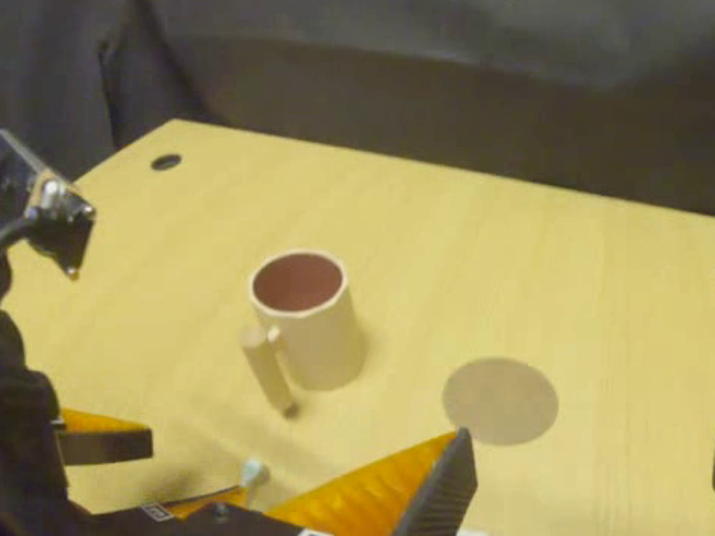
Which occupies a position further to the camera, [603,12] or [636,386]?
[603,12]

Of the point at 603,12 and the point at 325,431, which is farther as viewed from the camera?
the point at 603,12

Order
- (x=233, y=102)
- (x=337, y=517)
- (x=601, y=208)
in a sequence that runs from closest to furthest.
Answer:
1. (x=337, y=517)
2. (x=601, y=208)
3. (x=233, y=102)

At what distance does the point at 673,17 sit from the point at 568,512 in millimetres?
583

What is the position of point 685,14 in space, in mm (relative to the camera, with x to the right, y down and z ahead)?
(339, -336, 387)

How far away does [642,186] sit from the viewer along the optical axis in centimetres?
54.9

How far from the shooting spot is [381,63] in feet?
2.033

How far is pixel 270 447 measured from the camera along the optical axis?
1.197 feet

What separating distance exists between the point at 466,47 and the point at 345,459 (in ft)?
1.773

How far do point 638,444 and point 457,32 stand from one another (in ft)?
1.857

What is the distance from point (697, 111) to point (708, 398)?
39.6 centimetres

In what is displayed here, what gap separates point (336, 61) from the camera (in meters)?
0.648

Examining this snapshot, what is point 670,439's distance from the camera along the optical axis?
30.2 cm

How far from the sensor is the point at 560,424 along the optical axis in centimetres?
33.8

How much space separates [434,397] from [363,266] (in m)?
0.197

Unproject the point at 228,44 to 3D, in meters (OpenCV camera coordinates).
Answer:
(-0.262, -0.388, 0.728)

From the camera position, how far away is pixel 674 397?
331 mm

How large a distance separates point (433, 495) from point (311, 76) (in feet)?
2.261

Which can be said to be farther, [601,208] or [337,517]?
[601,208]

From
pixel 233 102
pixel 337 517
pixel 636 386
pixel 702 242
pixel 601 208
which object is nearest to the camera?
pixel 337 517

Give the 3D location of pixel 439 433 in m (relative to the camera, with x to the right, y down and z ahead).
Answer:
(0.051, 0.142, 0.352)

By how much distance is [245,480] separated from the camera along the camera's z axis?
0.336 m

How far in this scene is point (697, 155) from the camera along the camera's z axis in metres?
0.481
